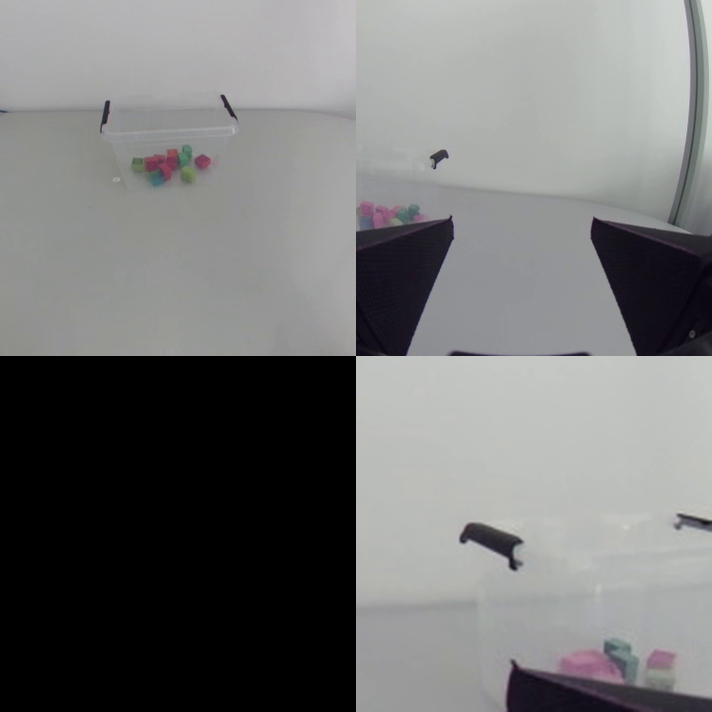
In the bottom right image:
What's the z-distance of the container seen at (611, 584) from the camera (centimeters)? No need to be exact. about 40 cm
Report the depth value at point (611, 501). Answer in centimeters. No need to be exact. about 91 cm
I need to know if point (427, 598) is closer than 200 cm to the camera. yep
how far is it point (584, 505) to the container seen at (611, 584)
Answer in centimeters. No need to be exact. about 50 cm
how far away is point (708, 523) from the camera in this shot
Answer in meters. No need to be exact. about 0.57 m
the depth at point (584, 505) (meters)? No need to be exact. about 0.89 m
